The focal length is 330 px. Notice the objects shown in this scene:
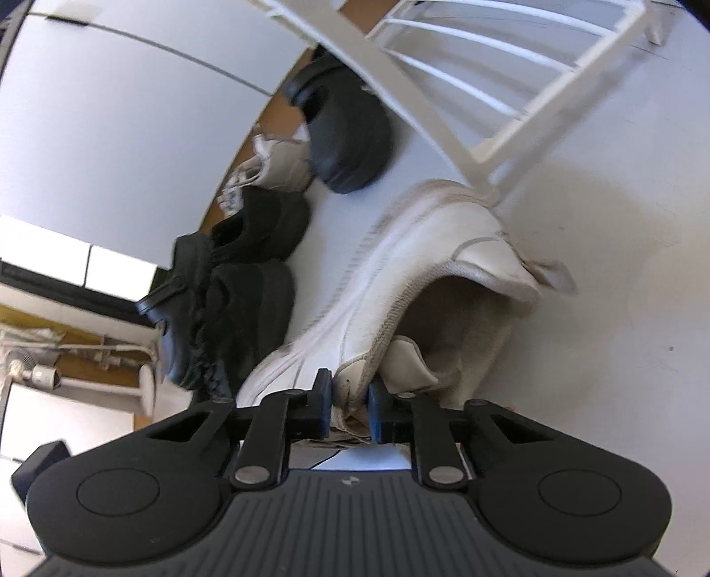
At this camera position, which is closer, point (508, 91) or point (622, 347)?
point (622, 347)

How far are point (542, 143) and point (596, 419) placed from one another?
0.21 m

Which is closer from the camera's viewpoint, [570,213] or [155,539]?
[155,539]

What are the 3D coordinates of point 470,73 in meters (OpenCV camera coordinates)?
(0.130, -0.260, 0.293)

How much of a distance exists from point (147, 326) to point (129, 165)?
3.640ft

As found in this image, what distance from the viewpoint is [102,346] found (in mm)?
1290

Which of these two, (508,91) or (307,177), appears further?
(307,177)

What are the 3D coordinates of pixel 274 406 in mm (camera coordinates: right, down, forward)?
(-21, 27, 83)

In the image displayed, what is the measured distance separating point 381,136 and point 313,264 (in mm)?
185

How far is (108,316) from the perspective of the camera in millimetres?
1254

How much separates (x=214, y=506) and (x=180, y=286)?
0.47 meters

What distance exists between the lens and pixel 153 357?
137.2 centimetres

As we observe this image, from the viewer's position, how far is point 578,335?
0.17 metres

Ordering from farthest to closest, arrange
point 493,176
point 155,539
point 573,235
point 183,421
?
point 493,176 → point 573,235 → point 183,421 → point 155,539

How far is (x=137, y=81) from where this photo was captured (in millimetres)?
415

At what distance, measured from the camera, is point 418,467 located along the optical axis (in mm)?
61

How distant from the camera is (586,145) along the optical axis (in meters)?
0.18

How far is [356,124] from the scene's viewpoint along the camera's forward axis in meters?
0.34

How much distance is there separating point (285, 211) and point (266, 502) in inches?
17.63

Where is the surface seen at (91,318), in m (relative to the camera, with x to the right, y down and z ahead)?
(-1.278, 0.069, 1.236)

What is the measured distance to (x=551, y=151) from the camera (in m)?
0.21

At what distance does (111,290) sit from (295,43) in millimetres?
1326

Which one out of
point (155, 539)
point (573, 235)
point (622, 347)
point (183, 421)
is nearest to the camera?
point (155, 539)
